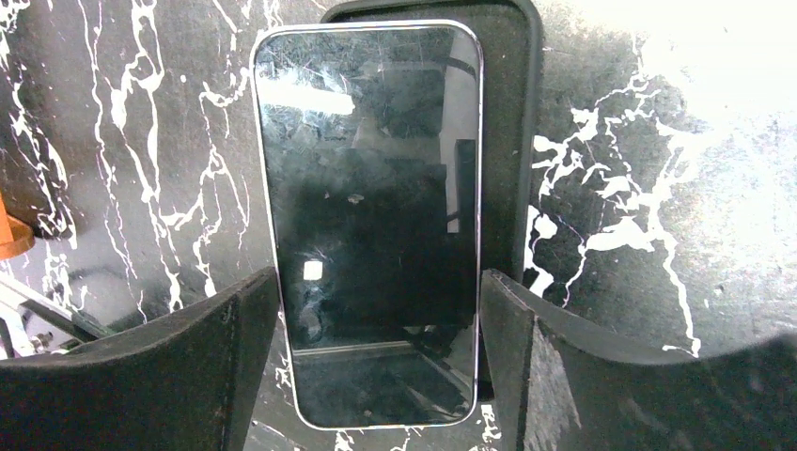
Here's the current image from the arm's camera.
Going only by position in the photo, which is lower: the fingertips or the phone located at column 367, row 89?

The fingertips

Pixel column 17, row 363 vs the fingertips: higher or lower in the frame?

Lower

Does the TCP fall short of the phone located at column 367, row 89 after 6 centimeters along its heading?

Nope

